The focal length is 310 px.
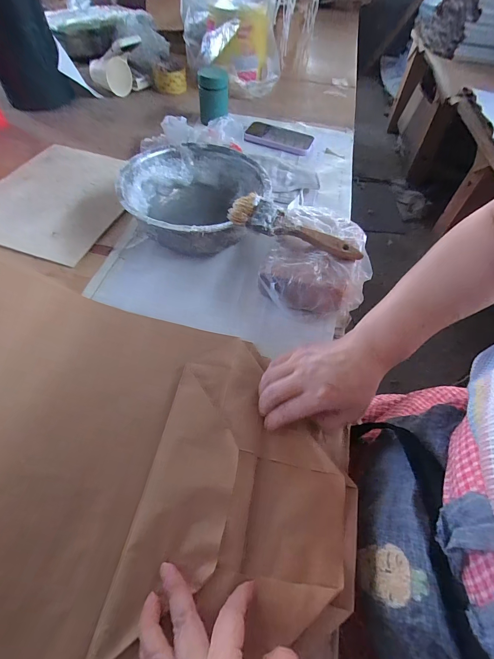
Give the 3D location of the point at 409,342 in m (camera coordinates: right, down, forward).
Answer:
(0.171, 0.014, 0.325)

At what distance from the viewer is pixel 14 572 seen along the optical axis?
239 millimetres

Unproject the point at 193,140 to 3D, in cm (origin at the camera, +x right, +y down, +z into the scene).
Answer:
(-10.1, -36.0, 58.5)

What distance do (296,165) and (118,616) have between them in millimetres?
699

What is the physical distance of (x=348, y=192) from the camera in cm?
59.9

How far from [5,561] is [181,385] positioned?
194mm

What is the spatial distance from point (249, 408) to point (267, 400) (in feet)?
0.112

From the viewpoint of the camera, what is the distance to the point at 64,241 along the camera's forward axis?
473 millimetres

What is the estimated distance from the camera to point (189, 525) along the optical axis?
0.881 ft

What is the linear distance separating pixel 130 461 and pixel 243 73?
0.957 m

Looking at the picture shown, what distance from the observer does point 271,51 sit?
0.800 metres

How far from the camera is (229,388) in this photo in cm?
34.0

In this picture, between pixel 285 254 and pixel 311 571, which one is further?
pixel 285 254

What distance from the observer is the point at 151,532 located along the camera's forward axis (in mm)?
266

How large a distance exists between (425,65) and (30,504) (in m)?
2.463

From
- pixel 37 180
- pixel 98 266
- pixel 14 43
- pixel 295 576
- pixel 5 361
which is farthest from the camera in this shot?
pixel 14 43

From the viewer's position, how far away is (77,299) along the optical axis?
390mm

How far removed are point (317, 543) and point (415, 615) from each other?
8.0 centimetres

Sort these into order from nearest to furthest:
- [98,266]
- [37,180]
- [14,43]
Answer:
1. [98,266]
2. [37,180]
3. [14,43]

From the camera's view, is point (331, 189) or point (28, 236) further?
point (331, 189)

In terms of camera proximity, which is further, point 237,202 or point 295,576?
point 237,202

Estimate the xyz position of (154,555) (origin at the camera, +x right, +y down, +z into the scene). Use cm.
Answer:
(-7.7, 18.8, 25.7)

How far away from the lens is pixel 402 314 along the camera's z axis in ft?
1.101
